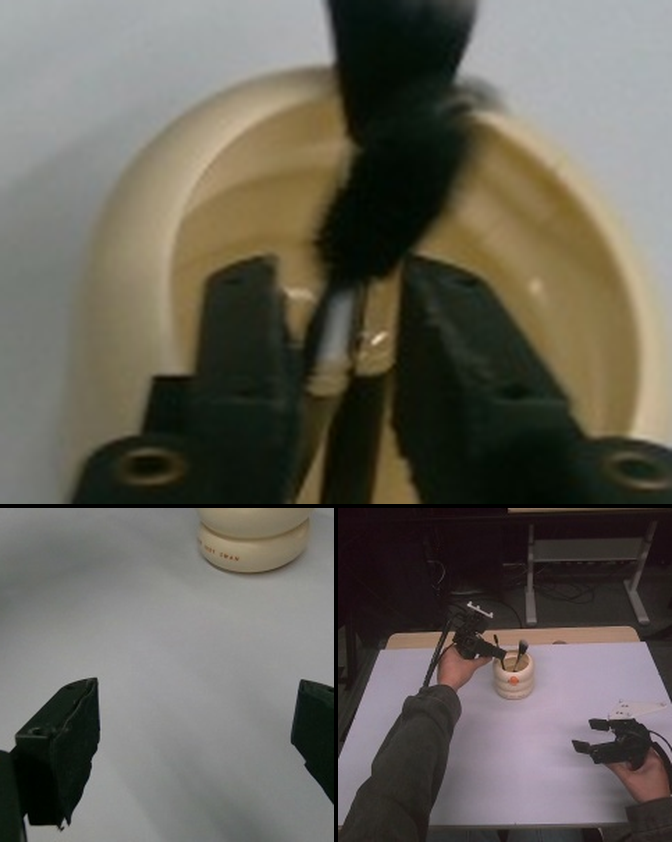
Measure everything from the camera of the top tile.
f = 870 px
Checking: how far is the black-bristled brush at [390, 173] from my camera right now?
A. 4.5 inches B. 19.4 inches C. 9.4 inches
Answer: A
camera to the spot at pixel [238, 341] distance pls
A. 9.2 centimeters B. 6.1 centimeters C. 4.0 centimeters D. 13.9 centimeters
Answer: A
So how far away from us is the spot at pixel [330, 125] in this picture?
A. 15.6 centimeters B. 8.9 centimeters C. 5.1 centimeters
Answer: A
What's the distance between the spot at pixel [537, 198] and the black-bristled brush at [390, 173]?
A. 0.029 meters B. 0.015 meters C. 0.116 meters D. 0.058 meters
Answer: D
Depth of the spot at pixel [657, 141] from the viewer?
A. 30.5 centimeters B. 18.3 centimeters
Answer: A
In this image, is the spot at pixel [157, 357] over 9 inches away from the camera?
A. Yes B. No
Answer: B
